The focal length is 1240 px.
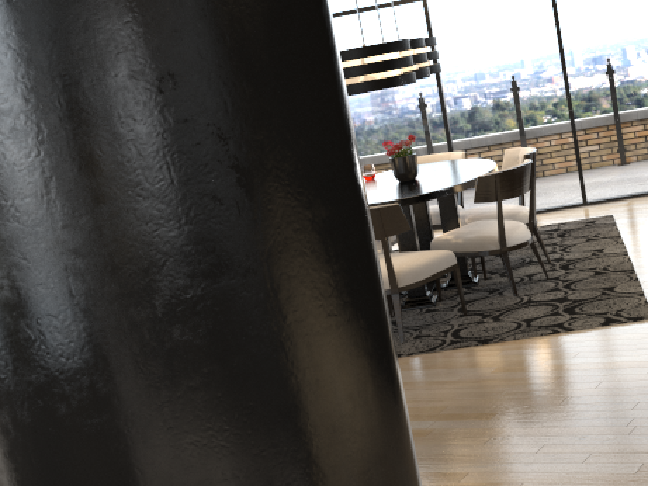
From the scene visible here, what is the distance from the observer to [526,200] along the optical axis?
36.3ft

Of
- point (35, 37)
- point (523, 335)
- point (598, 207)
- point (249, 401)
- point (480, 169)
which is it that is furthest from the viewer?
point (598, 207)

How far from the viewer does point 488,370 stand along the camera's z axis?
6.11 metres

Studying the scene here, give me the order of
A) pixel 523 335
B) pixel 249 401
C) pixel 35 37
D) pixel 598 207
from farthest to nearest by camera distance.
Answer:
pixel 598 207
pixel 523 335
pixel 249 401
pixel 35 37

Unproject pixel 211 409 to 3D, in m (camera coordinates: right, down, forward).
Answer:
(-0.19, 0.28, 2.09)

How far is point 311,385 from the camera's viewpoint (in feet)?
7.10

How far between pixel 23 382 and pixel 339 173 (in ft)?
2.14

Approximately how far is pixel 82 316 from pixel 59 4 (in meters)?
0.49

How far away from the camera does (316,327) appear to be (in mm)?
2173

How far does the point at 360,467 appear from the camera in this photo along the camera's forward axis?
7.31 ft

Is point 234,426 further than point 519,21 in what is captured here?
No

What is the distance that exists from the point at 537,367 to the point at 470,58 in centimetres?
545

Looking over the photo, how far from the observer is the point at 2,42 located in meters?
1.98

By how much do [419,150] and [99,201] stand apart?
9.26 m

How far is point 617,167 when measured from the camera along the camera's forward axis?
428 inches

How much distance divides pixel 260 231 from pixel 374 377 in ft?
1.22

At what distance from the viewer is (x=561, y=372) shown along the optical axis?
228 inches

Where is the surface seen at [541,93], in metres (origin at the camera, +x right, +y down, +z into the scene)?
(1.92, -1.31, 10.88)

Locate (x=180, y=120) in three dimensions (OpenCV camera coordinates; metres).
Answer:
(-0.23, -0.20, 2.04)

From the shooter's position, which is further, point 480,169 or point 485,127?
point 485,127

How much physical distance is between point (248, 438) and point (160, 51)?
0.66 metres

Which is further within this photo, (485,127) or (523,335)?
(485,127)

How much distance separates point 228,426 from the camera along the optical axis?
2.10m
